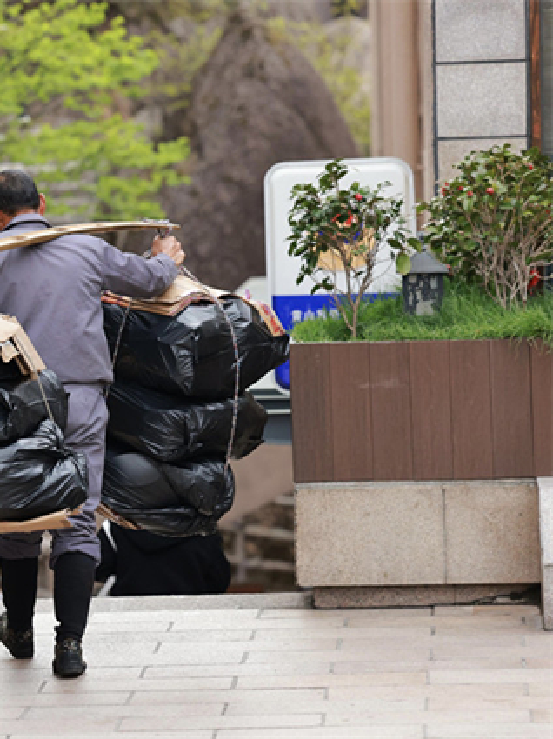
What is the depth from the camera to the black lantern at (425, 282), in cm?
1253.1
